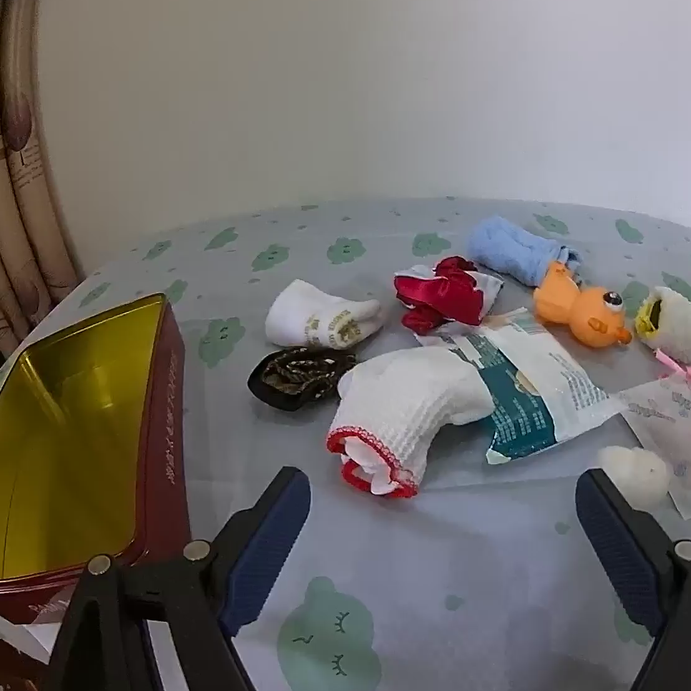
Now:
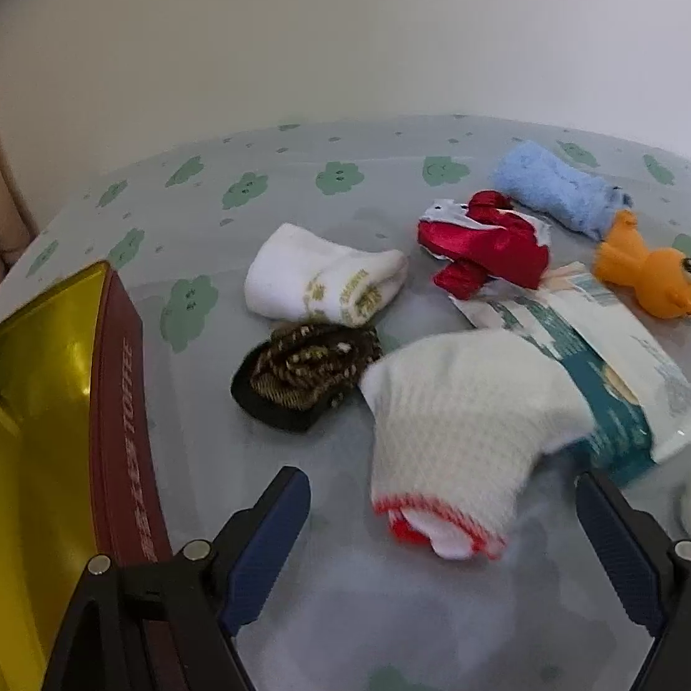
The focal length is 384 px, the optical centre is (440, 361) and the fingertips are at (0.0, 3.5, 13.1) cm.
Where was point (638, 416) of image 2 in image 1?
[539, 404]
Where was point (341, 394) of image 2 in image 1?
[323, 389]
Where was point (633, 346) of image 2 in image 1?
[547, 359]
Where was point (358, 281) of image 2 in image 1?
[342, 317]
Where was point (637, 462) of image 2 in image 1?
[542, 440]
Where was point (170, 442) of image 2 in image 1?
[197, 426]
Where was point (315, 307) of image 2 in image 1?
[312, 335]
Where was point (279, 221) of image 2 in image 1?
[293, 278]
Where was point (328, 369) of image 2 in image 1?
[315, 372]
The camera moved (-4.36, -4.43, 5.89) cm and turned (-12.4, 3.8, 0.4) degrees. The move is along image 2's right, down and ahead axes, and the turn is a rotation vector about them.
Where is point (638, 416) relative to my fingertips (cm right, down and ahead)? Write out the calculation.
In image 1: (539, 404)
Lens distortion: too large to triangulate
Depth by eye ≈ 14.4 cm
Right of the camera ≈ 8.3 cm
Down from the camera ≈ 2.3 cm
Offset = (right, down, depth) - fingertips = (8.3, 2.3, 14.4) - (0.0, 3.5, 13.1) = (8.3, -1.2, 1.3) cm
If I closed now, would that point be between the fingertips? no
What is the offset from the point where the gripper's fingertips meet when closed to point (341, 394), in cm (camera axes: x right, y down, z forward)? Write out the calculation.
In image 1: (323, 389)
Lens distortion: small
With the camera's turn undone = (323, 389) rotated by (12.4, -3.8, -0.4) degrees = (293, 306)
Parallax in y = 306 - 394 = -88 px
Pixels from centre = 306 - 361 = -55 px
Depth = (focal length × move down - pixels from centre × move ahead) / parallax = (384 × (-4.43) - (-55) × 5.89) / (-88) = (-1701.12 - (-323.95)) / (-88) = -1377.17 / (-88) = 15.6 cm
Right of the camera ≈ -4.2 cm
Down from the camera ≈ 1.4 cm
Offset = (right, down, depth) - fingertips = (-4.2, 1.4, 15.6) - (0.0, 3.5, 13.1) = (-4.2, -2.1, 2.5) cm
If I closed now, would that point be between the fingertips? no
